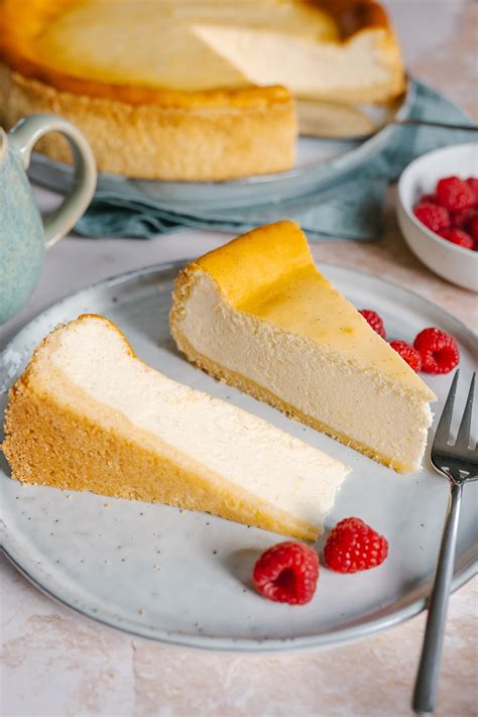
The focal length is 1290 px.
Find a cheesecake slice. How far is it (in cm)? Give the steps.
Pixel: (300, 345)
Edges: (193, 262), (425, 446)
Size in pixels = sqrt((425 - 193)**2 + (446 - 262)**2) = 296 px
Physical size ~ 12.0 cm
Depth = focal length * physical size / size in pixels = 1290 * 12.0 / 296 = 52.3 cm
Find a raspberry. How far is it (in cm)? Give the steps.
Pixel: (354, 547)
Edges: (324, 549), (387, 545)
Size in pixels = sqrt((387 - 324)**2 + (549 - 545)**2) = 63 px
Physical size ~ 2.2 cm
Depth = focal length * physical size / size in pixels = 1290 * 2.2 / 63 = 45.0 cm
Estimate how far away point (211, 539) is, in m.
0.468
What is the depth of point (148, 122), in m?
0.606
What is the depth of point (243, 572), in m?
0.455
